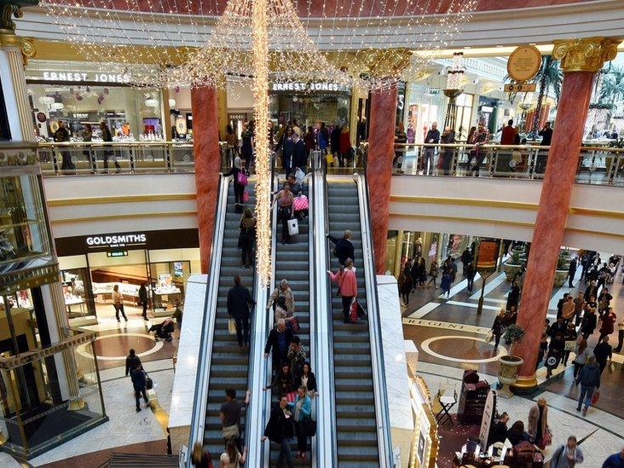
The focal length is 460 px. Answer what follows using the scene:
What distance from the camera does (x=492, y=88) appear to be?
24356 mm

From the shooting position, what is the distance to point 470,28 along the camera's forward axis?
1112 centimetres

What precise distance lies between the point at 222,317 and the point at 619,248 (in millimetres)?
8990

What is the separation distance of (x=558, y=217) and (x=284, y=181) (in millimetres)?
6670

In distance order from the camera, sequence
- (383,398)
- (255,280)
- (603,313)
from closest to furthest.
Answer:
(383,398) → (255,280) → (603,313)

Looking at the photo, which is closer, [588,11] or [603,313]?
[588,11]

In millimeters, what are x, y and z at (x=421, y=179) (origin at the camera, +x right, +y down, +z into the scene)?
(3063, -1523, 12840)

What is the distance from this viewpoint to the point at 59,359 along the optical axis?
31.6 feet

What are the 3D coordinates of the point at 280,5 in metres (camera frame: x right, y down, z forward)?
(-0.44, -3.14, 6.34)

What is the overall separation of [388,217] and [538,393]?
19.1ft

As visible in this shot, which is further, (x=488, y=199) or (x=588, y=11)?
(x=488, y=199)

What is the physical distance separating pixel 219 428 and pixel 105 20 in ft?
31.9

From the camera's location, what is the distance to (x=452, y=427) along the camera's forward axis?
30.8 ft

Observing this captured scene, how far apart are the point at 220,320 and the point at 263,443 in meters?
2.80

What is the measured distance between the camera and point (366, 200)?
11572 millimetres

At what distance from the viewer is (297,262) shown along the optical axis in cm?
1013

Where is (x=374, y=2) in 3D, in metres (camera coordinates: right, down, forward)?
(1.57, -5.79, 11.54)

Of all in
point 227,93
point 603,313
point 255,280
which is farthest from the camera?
point 227,93

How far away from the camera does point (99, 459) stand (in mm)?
8505

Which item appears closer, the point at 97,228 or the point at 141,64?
the point at 97,228

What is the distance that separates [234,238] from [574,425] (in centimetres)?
843

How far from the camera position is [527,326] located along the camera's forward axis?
440 inches

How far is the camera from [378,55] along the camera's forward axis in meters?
12.1
